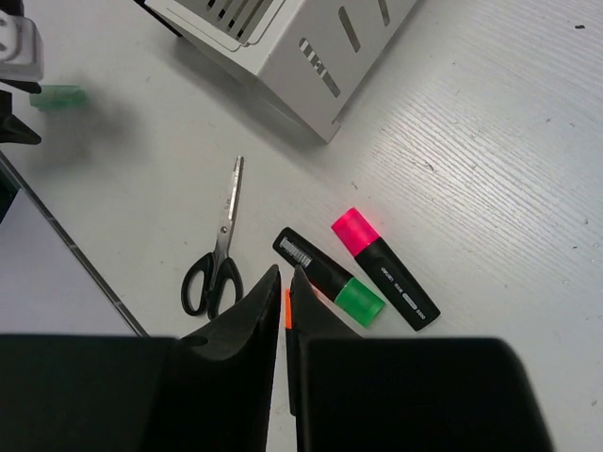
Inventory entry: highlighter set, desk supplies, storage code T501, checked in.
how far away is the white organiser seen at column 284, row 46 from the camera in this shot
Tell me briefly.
Estimated at 20.5 cm.
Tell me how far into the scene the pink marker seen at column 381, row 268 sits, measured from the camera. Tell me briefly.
Roughly 28.4 cm from the viewpoint.
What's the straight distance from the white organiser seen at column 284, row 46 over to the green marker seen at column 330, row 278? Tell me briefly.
Somewhere around 17.2 cm.
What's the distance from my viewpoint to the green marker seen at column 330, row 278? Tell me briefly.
Around 29.9 cm.
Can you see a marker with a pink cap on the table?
Yes, there is one.
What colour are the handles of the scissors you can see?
The scissors' handles are black.
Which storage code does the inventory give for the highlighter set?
The storage code for the highlighter set is T501.
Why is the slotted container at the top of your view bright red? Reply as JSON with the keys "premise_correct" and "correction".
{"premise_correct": false, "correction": "The slotted container is white-grey, not bright red."}
